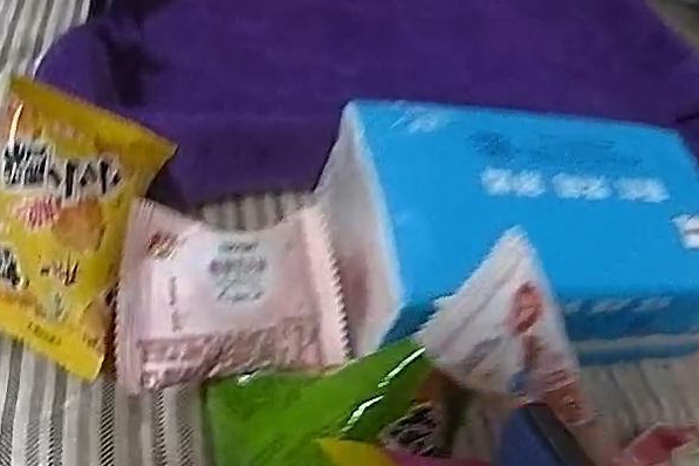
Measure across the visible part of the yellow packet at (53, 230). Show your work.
True span ~ 7.9 cm
Endpoints: (18, 339), (95, 107)
Span in the image = sqrt((95 - 18)**2 + (339 - 107)**2) = 244 px
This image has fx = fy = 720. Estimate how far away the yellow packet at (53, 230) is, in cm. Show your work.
Depth = focal length * true span / span in the image = 720 * 7.9 / 244 = 23.3 cm
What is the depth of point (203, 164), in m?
0.268
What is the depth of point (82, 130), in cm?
22.3
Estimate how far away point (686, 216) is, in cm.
23.0
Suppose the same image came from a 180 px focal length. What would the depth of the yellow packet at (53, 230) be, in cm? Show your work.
Depth = focal length * true span / span in the image = 180 * 7.9 / 244 = 5.8 cm
